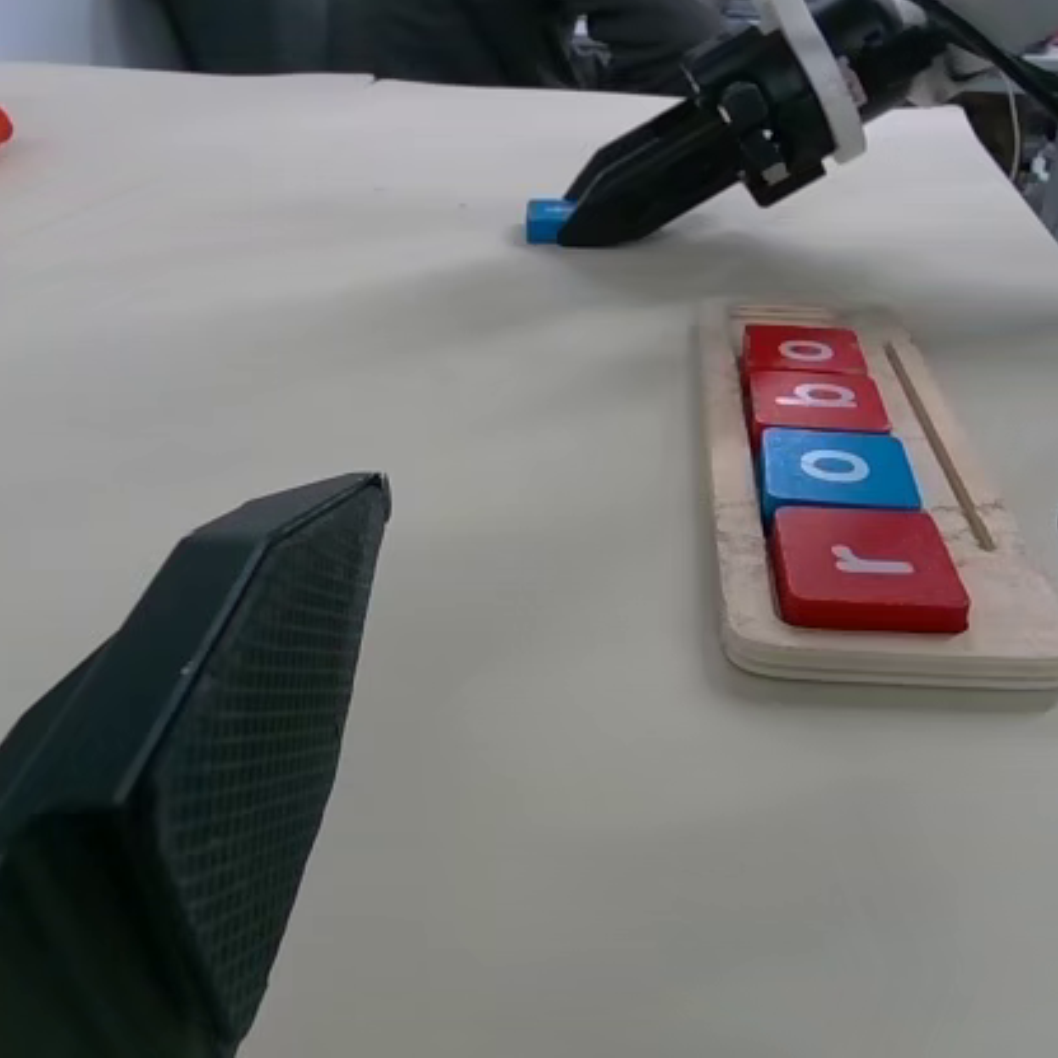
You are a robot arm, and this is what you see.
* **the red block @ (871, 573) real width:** 33 mm
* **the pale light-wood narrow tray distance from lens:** 170 mm
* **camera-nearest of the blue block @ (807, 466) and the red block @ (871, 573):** the red block
